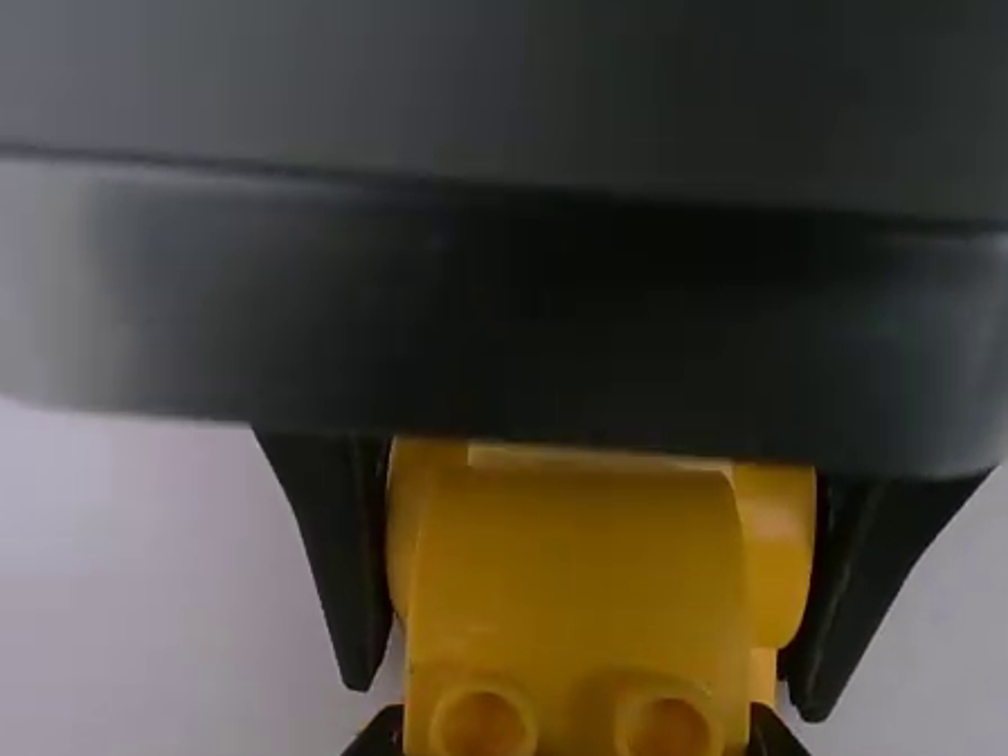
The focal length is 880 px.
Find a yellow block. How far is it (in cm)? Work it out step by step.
Pixel: (588, 597)
Edge pixels: (406, 705), (748, 705)
Size in the image = 748 - 406 = 342 px
Real size: about 3.2 cm
Depth = focal length * real size / size in the image = 880 * 3.2 / 342 = 8.2 cm
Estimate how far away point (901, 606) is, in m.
0.139
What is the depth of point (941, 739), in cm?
13.6
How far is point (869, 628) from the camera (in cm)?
11.8
